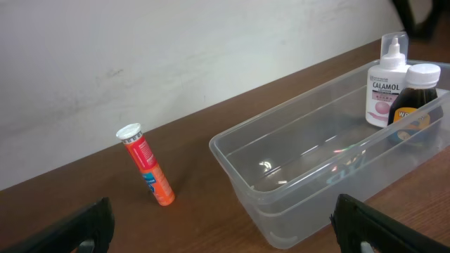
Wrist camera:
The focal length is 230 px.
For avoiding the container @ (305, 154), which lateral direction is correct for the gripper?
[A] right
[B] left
B
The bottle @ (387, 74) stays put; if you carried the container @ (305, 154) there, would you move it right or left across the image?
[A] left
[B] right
B
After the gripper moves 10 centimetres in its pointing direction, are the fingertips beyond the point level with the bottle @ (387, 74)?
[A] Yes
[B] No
B
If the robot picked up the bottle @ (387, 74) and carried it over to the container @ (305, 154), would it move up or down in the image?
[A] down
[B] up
A
